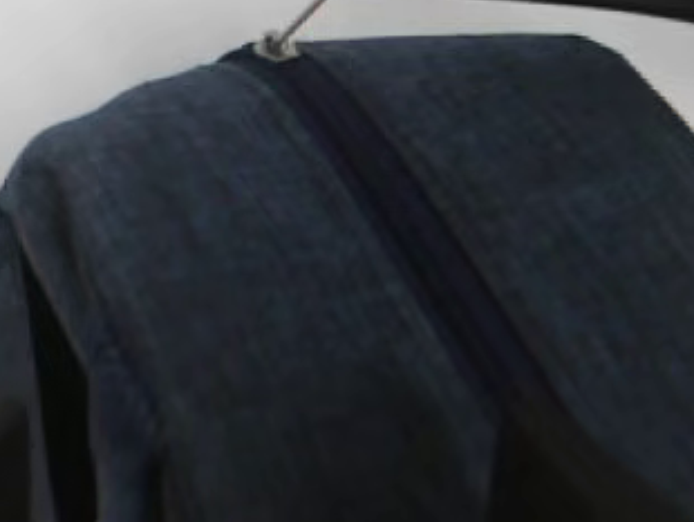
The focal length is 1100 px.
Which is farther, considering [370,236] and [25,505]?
[370,236]

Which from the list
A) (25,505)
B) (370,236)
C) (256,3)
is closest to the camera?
(25,505)

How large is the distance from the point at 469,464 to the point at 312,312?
28 millimetres

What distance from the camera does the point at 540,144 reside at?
175 millimetres

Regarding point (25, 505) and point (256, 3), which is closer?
point (25, 505)

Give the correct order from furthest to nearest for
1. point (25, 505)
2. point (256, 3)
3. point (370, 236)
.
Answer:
point (256, 3)
point (370, 236)
point (25, 505)

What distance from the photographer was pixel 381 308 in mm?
153

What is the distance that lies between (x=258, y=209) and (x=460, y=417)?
40mm

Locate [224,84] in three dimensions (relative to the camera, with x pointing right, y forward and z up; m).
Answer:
(-0.020, 0.175, 0.028)

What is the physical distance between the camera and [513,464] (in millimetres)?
108

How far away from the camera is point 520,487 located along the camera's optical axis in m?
0.106

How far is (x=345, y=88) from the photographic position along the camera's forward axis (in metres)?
0.175

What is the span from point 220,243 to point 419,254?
0.029 metres

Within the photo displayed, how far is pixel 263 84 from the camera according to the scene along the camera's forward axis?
0.174 meters

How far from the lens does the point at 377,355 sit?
0.149 meters

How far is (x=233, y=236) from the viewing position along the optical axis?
0.505ft

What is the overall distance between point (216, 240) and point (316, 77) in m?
0.038

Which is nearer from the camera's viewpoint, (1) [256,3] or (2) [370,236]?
(2) [370,236]

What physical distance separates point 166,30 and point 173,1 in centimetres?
1.3

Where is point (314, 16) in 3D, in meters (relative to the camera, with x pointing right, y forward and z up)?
(-0.012, 0.397, 0.089)

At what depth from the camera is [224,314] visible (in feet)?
0.482

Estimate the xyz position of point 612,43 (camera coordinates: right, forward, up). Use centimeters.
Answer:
(9.7, 41.0, 8.0)
